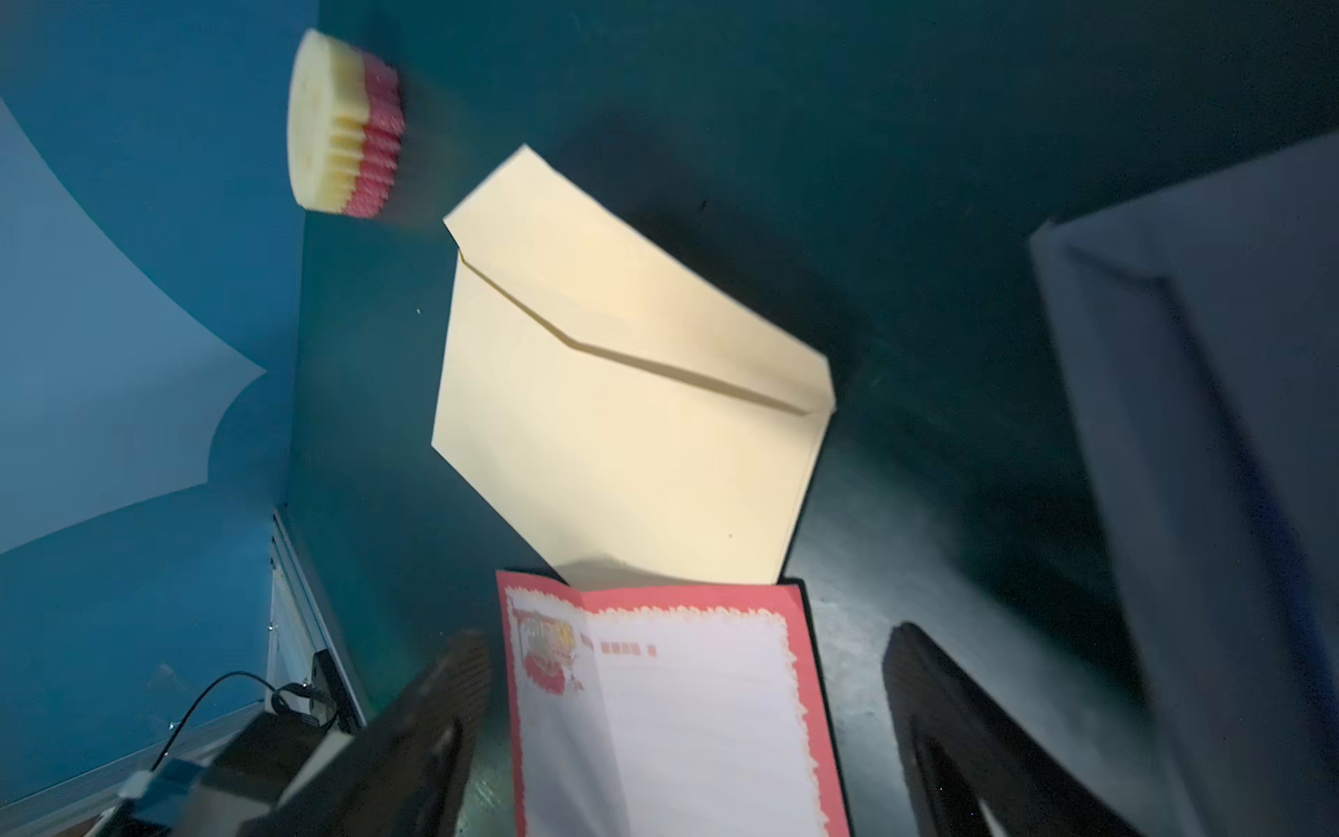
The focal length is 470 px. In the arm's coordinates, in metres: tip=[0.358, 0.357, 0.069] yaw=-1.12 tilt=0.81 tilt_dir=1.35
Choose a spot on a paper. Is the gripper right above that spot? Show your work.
Paper: pixel (662, 684)
Where the gripper would land: (792, 581)
Offset right in the image ~ -0.051 m
Offset up in the image ~ -0.049 m
Image right, in the arm's axes = (cos(yaw), sin(yaw)) = (cos(-1.12), sin(-1.12)) = (0.436, -0.900)
Image up, in the arm's axes = (-sin(yaw), cos(yaw)) = (0.900, 0.436)
Move = offset right * image right + offset up * image up = -0.051 * (0.436, -0.900) + (-0.049) * (0.900, 0.436) = (-0.066, 0.025) m
Goal = tip + move = (0.358, 0.357) + (-0.066, 0.025) = (0.292, 0.382) m
Length of the move = sqrt((-0.066)**2 + 0.025**2) = 0.071 m
Lined up (within 0.02 m)? 0.071 >= 0.02, so no
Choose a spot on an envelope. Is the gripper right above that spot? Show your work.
Envelope: pixel (634, 411)
Where the gripper would land: (792, 581)
Offset right in the image ~ -0.061 m
Offset up in the image ~ 0.045 m
Image right, in the arm's axes = (cos(yaw), sin(yaw)) = (cos(-1.12), sin(-1.12)) = (0.436, -0.900)
Image up, in the arm's axes = (-sin(yaw), cos(yaw)) = (0.900, 0.436)
Move = offset right * image right + offset up * image up = -0.061 * (0.436, -0.900) + 0.045 * (0.900, 0.436) = (0.014, 0.075) m
Goal = tip + move = (0.358, 0.357) + (0.014, 0.075) = (0.372, 0.432) m
Length of the move = sqrt(0.014**2 + 0.075**2) = 0.076 m
Lined up (within 0.02 m)? 0.076 >= 0.02, so no
